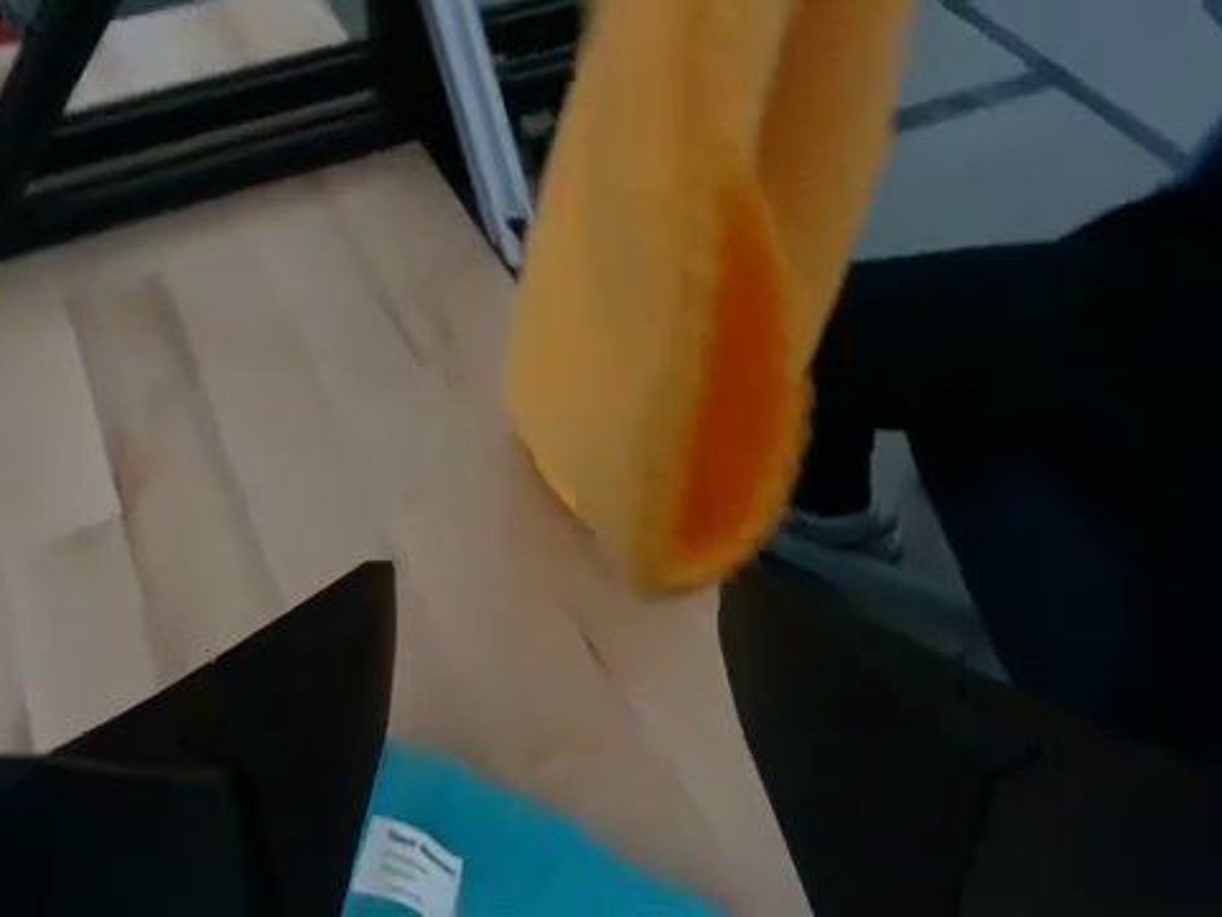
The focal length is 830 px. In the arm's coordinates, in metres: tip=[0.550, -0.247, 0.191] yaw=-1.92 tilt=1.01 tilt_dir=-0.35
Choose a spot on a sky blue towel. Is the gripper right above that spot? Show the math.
Sky blue towel: pixel (535, 869)
Spot straight below the gripper: (539, 884)
Offset right in the picture ~ -0.001 m
Offset up in the picture ~ 0.004 m
Picture right, in the arm's axes = (cos(yaw), sin(yaw)) = (cos(-1.92), sin(-1.92)) = (-0.342, -0.940)
Picture up, in the arm's axes = (-sin(yaw), cos(yaw)) = (0.940, -0.342)
Move = offset right * picture right + offset up * picture up = -0.001 * (-0.342, -0.940) + 0.004 * (0.940, -0.342) = (0.004, 0.000) m
Target = tip + move = (0.550, -0.247) + (0.004, 0.000) = (0.554, -0.247) m
Length of the move = sqrt(0.004**2 + 0.000**2) = 0.004 m
Lined up (within 0.02 m)? 0.004 < 0.02, so yes
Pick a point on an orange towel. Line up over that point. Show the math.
Orange towel: pixel (724, 136)
Spot straight below the gripper: (539, 884)
Offset right in the picture ~ 0.014 m
Offset up in the picture ~ 0.026 m
Picture right, in the arm's axes = (cos(yaw), sin(yaw)) = (cos(-1.92), sin(-1.92)) = (-0.342, -0.940)
Picture up, in the arm's axes = (-sin(yaw), cos(yaw)) = (0.940, -0.342)
Move = offset right * picture right + offset up * picture up = 0.014 * (-0.342, -0.940) + 0.026 * (0.940, -0.342) = (0.020, -0.022) m
Target = tip + move = (0.550, -0.247) + (0.020, -0.022) = (0.570, -0.269) m
Length of the move = sqrt(0.020**2 + (-0.022)**2) = 0.030 m
Lined up to begin with (within 0.02 m)? 0.030 >= 0.02, so no
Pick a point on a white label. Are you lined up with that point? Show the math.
White label: pixel (406, 874)
Spot straight below the gripper: (539, 884)
Offset right in the picture ~ -0.038 m
Offset up in the picture ~ 0.000 m
Picture right, in the arm's axes = (cos(yaw), sin(yaw)) = (cos(-1.92), sin(-1.92)) = (-0.342, -0.940)
Picture up, in the arm's axes = (-sin(yaw), cos(yaw)) = (0.940, -0.342)
Move = offset right * picture right + offset up * picture up = -0.038 * (-0.342, -0.940) + 0.000 * (0.940, -0.342) = (0.013, 0.036) m
Target = tip + move = (0.550, -0.247) + (0.013, 0.036) = (0.563, -0.211) m
Length of the move = sqrt(0.013**2 + 0.036**2) = 0.038 m
Lined up (within 0.02 m)? 0.038 >= 0.02, so no
